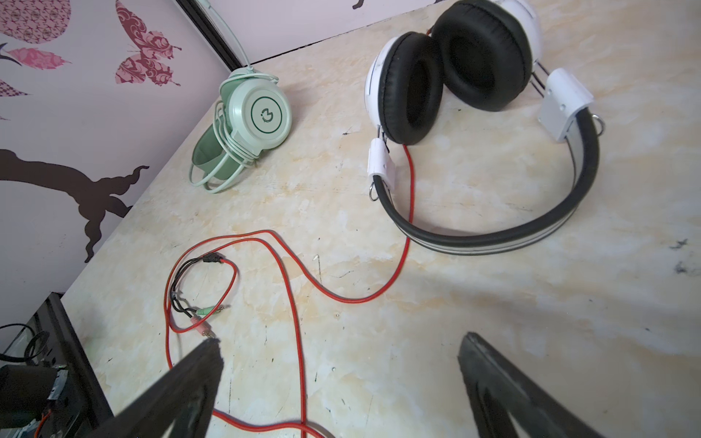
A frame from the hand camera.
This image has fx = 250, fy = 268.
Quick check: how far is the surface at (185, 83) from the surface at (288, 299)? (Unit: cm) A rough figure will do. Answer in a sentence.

Measured point to point, the surface at (185, 83) and the surface at (288, 299) are 74 cm apart.

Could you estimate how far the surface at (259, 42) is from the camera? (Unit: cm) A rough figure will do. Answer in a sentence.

The distance between the camera and the surface at (259, 42) comes out to 71 cm.

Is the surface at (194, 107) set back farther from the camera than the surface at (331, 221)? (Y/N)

Y

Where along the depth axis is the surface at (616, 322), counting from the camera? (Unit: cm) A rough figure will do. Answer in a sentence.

In camera coordinates, the surface at (616, 322) has a depth of 15 cm.

